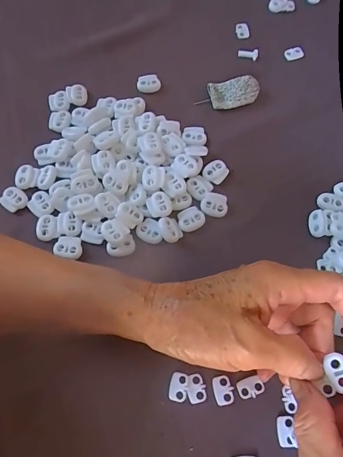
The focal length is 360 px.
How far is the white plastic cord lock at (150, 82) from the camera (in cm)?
35.1
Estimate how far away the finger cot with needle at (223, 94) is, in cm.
34.2
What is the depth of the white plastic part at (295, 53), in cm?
36.4
